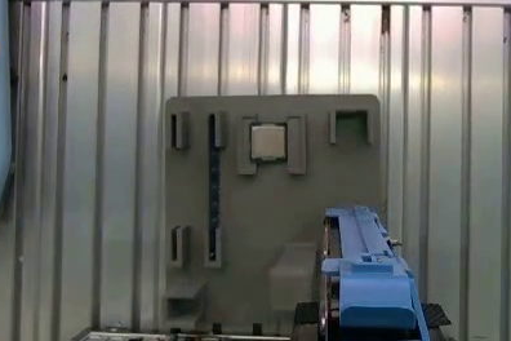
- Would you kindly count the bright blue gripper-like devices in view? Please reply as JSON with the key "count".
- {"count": 1}
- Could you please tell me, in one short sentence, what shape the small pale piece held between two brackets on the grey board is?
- It is roughly square.
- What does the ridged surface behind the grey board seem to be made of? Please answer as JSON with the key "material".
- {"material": "metal"}
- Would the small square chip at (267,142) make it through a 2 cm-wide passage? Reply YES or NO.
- NO
